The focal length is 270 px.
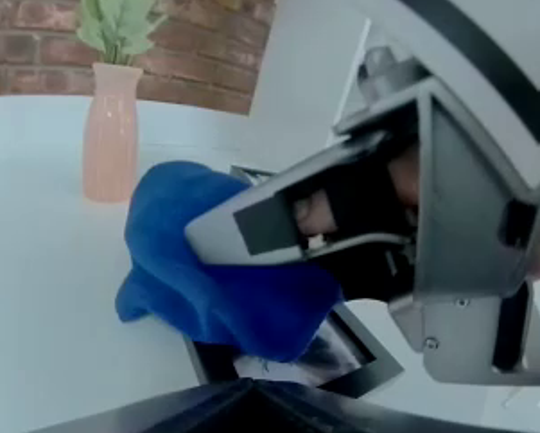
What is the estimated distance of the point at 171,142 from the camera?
0.508 metres

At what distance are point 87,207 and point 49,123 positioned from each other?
25.1 centimetres

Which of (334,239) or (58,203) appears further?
(58,203)

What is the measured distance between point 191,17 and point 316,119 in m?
0.337

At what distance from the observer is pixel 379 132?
0.088 metres

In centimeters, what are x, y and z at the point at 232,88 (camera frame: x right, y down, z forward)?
(-8.8, -31.5, 63.8)

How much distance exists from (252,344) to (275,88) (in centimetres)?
52.9

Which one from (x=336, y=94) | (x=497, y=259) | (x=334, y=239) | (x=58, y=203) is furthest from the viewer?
(x=336, y=94)

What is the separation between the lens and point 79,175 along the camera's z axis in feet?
0.928

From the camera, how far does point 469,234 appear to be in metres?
0.070

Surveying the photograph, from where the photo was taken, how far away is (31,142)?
12.99 inches

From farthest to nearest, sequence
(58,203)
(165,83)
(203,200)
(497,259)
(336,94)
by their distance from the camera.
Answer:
1. (165,83)
2. (336,94)
3. (58,203)
4. (203,200)
5. (497,259)

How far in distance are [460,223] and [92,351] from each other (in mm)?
162

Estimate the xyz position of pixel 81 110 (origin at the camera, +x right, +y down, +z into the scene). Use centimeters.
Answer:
(-30.0, -18.1, 37.1)

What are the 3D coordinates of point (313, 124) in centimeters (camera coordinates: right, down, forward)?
(7.9, -16.7, 48.7)

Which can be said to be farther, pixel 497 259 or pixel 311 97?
pixel 311 97

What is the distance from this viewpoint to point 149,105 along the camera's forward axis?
45.0 centimetres

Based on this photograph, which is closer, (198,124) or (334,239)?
(334,239)

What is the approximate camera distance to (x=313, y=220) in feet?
0.358

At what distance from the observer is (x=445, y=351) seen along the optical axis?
0.319ft

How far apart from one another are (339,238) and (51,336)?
0.492 feet

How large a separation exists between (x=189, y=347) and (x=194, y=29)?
1.994ft

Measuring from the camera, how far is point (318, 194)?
0.108 meters
